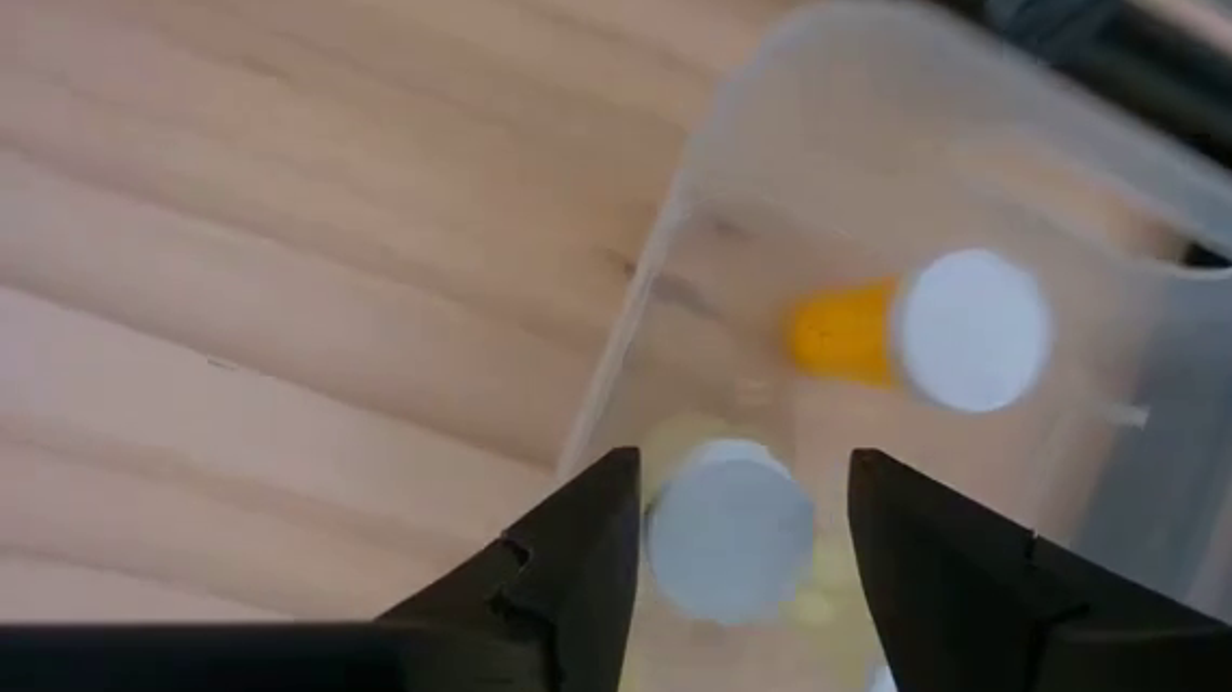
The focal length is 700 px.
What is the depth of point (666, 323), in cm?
17.0
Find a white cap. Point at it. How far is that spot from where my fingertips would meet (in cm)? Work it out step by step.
Where the fingertips would meet: pixel (759, 474), depth ≈ 10.9 cm
White cap: pixel (727, 524), depth ≈ 11.0 cm
Forward = object depth − fingertip depth = 11.0 − 10.9 = 0.1 cm
Right of the fingertips ≈ -0.5 cm
Down from the fingertips ≈ 0.8 cm
Distance = √(forward² + right² + down²) = √(0.1² + (-0.5)² + 0.8²) = 0.9 cm
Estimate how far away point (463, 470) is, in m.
0.165
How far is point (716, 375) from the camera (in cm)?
17.4
